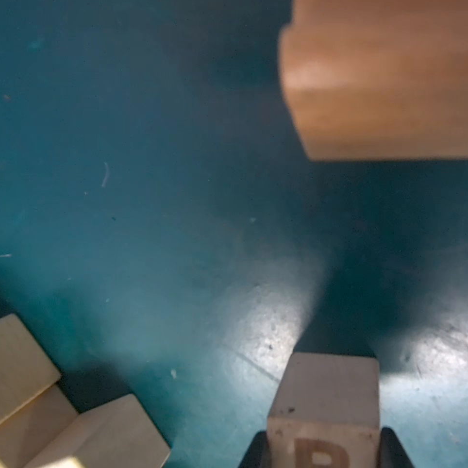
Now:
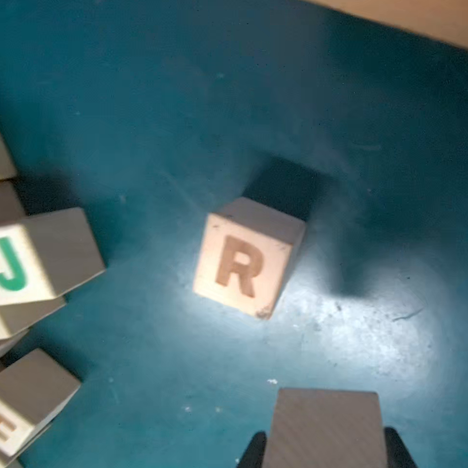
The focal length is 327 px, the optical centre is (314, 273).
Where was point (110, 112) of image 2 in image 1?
[140, 289]
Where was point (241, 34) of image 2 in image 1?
[264, 167]
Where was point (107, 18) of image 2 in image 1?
[116, 196]
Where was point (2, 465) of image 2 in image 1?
out of view
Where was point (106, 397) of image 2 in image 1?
out of view
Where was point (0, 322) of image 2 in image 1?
out of view
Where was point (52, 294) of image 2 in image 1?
out of view
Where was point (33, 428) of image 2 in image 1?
out of view
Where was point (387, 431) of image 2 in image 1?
on the gripper
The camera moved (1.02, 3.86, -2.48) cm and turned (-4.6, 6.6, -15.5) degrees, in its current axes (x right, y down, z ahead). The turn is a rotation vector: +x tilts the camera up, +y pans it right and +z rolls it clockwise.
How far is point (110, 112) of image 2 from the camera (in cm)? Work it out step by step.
Match in image 1: (140, 289)
Lens distortion: small, but non-square pixels can throw off triangulation
Estimated depth ≈ 13.2 cm
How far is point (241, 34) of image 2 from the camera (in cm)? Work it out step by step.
Match in image 1: (264, 167)
Lens distortion: small, but non-square pixels can throw off triangulation
Estimated depth ≈ 11.7 cm
